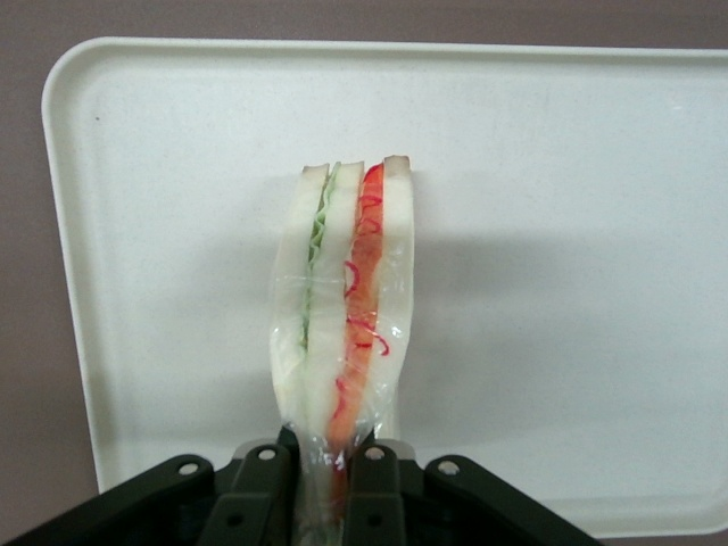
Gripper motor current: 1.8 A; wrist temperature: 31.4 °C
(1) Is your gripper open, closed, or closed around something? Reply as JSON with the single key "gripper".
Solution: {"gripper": "closed around something"}
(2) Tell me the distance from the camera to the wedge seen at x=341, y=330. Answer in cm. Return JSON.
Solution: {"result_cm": 13.8}
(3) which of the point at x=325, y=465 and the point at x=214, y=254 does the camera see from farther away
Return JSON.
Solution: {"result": "point at x=214, y=254"}
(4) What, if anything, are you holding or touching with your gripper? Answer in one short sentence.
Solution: I'm holding a sandwich in clear plastic wrap.
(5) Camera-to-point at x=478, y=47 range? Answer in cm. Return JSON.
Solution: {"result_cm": 20.3}
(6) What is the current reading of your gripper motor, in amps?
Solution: It's 1.8 A.
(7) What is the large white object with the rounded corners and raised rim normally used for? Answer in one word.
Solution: Carrying
